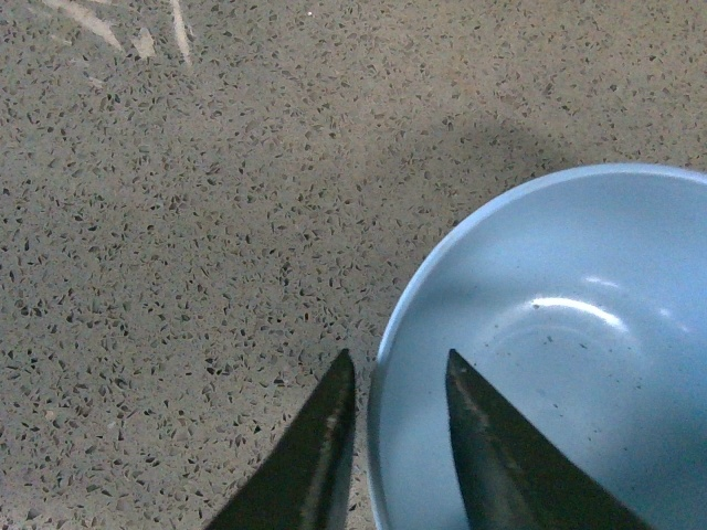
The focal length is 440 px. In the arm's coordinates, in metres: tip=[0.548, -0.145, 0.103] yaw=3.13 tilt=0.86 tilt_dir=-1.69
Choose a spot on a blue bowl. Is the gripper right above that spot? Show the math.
Blue bowl: at (552, 353)
Where the gripper would land: (391, 364)
Offset right in the picture ≈ 0.065 m
Offset up in the picture ≈ 0.010 m
Picture right, in the arm's axes = (cos(yaw), sin(yaw)) = (cos(3.13), sin(3.13)) = (-1.000, 0.012)
Picture up, in the arm's axes = (-sin(yaw), cos(yaw)) = (-0.012, -1.000)
Move = offset right * picture right + offset up * picture up = 0.065 * (-1.000, 0.012) + 0.010 * (-0.012, -1.000) = (-0.065, -0.009) m
New position = tip + move = (0.548, -0.145) + (-0.065, -0.009) = (0.483, -0.154) m
Length of the move = sqrt((-0.065)^2 + (-0.009)^2) = 0.066 m
Lined up (within 0.02 m)? 0.066 >= 0.02, so no
